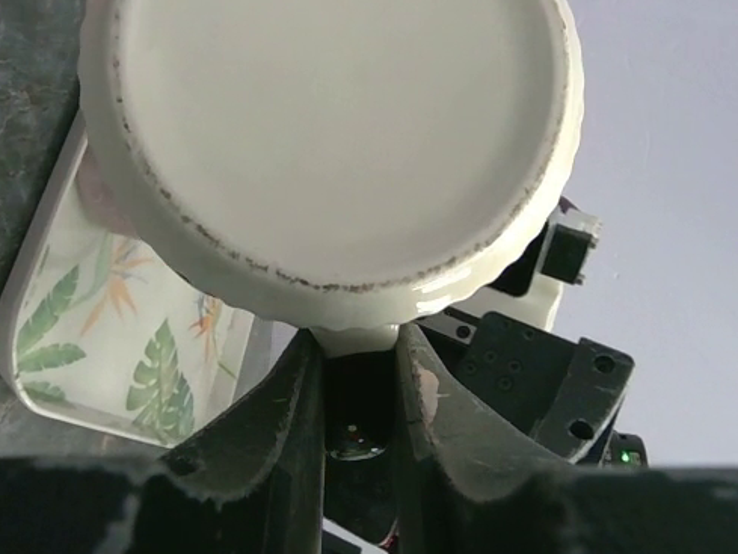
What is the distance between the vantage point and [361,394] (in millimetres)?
102

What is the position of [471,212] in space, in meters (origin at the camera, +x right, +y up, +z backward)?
(0.017, 0.011, -0.108)

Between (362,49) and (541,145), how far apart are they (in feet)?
0.11

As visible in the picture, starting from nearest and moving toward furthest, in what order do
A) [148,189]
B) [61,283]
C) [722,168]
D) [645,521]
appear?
[645,521]
[148,189]
[61,283]
[722,168]

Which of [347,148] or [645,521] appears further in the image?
[347,148]

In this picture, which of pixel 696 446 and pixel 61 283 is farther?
pixel 696 446

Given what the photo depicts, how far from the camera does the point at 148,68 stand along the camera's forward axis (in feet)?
0.34

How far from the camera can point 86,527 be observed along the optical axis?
0.03 metres

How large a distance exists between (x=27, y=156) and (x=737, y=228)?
0.66 meters

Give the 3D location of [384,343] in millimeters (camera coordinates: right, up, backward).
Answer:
(3, -12, -121)

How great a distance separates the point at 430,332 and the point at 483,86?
0.17 meters

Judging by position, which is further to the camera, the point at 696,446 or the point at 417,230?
the point at 696,446

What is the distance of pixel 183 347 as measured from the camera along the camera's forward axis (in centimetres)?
48.1

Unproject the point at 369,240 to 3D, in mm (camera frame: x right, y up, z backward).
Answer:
(0, 6, -106)

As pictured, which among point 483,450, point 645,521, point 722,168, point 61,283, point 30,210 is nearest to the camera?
point 645,521

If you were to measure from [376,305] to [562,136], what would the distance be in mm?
43

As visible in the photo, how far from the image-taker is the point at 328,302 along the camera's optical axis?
105mm

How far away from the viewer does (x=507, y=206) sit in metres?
0.11

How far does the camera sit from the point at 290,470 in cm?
7.4

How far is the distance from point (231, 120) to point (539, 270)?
7.91 inches

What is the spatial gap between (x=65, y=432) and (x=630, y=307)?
567 mm

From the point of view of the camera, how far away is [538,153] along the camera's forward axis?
0.11 meters

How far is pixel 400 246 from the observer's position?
0.350 feet
